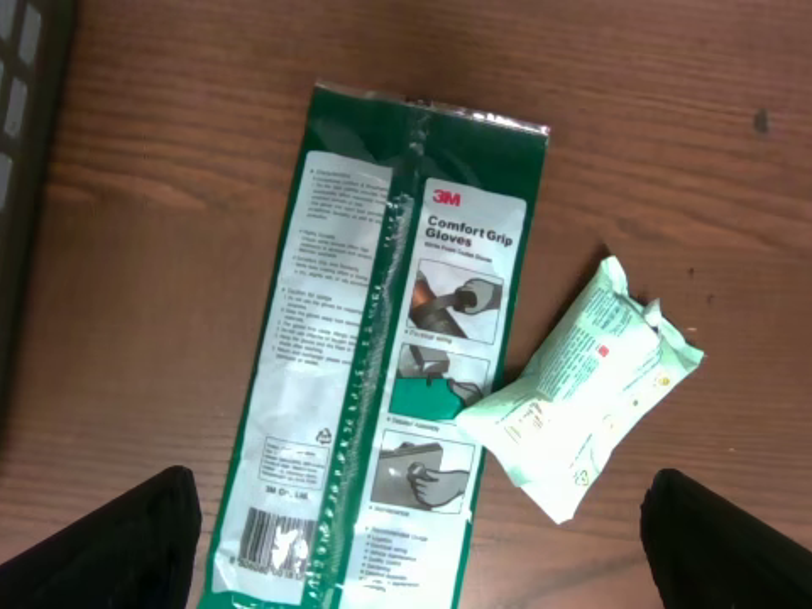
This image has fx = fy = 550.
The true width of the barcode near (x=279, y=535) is 3.4 cm.
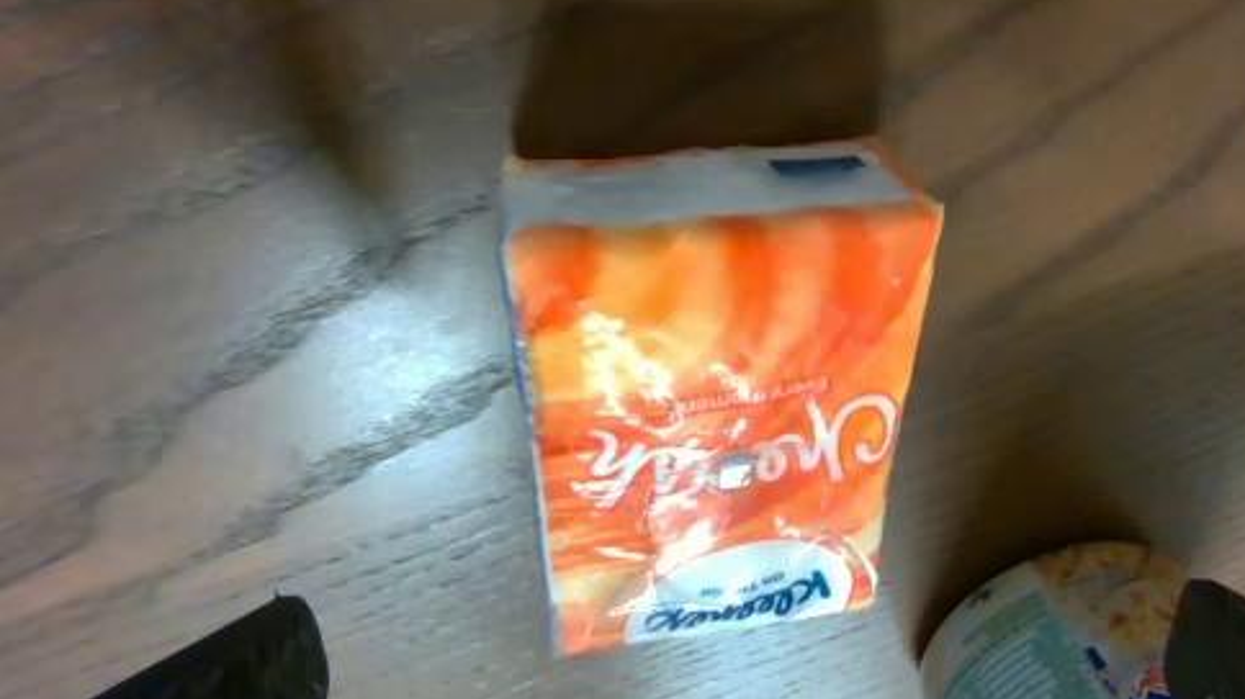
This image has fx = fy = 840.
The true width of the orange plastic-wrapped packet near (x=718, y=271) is 4.7 cm.
